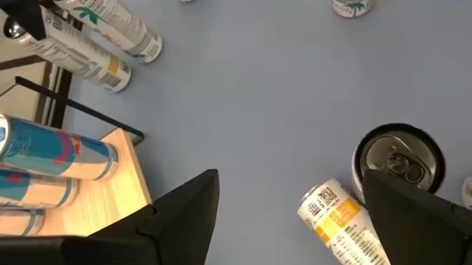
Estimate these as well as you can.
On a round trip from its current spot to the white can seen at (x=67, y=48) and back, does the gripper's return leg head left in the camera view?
no
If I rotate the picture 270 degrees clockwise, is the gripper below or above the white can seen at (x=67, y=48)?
above
